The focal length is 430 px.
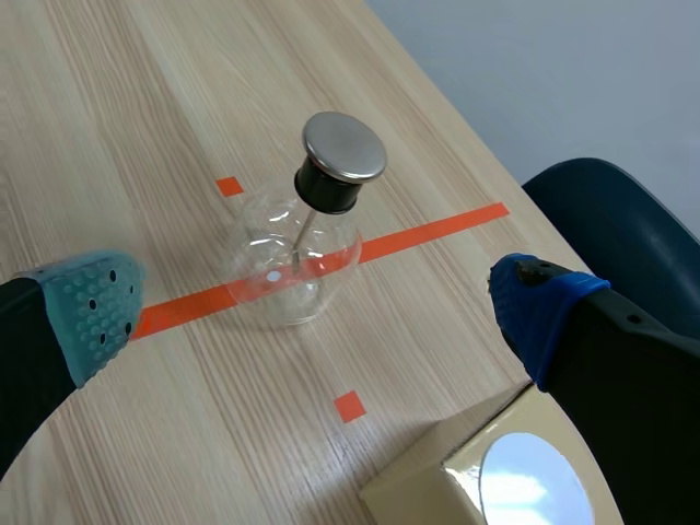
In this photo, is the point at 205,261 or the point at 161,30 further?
the point at 161,30

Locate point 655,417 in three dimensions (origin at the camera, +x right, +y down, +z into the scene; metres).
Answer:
(0.047, 0.025, 0.067)

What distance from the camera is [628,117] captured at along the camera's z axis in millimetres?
1048

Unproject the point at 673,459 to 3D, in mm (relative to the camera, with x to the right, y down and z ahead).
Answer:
(48, 30, 64)

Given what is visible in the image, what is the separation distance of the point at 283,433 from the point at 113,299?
0.721 ft

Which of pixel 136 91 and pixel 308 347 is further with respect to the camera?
pixel 136 91

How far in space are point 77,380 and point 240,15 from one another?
0.582m

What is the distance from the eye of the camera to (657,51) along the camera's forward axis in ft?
3.032

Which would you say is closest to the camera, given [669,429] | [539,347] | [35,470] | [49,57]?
[669,429]

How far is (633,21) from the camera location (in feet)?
2.885

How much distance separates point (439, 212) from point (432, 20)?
61.5 centimetres

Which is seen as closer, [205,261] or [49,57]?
[205,261]

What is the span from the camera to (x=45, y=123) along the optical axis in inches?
13.80

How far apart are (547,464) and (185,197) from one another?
12.84 inches

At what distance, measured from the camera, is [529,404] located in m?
0.247

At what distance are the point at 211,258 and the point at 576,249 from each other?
46.8 centimetres

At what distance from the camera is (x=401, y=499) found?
0.237 m

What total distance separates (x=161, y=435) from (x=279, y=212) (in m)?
0.155

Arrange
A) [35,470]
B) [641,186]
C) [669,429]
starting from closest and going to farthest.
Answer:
[669,429], [35,470], [641,186]

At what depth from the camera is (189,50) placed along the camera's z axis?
47.4 centimetres

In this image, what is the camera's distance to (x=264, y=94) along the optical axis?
1.576 ft

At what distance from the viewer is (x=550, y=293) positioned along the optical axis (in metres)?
0.088

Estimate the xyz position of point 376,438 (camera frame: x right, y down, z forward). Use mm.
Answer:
(15, 129, 309)
